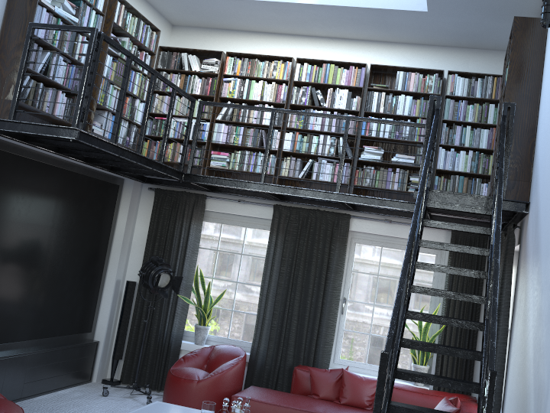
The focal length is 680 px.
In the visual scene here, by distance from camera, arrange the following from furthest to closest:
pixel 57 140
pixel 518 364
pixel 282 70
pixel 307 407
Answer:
pixel 282 70 → pixel 307 407 → pixel 57 140 → pixel 518 364

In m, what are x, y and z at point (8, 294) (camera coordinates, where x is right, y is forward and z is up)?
(-2.52, 6.62, -0.82)

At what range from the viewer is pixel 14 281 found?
667 cm

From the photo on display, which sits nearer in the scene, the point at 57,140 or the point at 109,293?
the point at 57,140

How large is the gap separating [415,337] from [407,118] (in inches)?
97.6

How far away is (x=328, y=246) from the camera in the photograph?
7.85m

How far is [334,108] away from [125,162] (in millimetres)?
2455

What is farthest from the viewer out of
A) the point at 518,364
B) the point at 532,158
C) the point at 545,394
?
the point at 532,158

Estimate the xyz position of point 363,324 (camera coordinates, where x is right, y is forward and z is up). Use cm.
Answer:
(103, 792, -137)

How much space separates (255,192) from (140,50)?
84.0 inches

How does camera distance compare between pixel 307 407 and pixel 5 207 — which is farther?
pixel 307 407

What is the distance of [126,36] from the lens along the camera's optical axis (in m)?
7.32

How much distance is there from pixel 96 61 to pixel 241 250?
11.5ft

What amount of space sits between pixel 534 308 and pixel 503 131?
164 centimetres

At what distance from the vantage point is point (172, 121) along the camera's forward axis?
8358mm

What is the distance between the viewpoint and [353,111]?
7.81 m

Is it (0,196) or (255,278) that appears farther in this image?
(255,278)

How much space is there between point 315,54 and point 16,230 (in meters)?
3.99

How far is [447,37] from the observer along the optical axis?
759 centimetres

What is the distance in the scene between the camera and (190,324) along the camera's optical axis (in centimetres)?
846

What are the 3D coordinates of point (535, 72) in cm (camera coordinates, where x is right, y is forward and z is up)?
(224, 565, 115)

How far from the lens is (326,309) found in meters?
7.77

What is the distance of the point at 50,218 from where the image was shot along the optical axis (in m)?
7.09
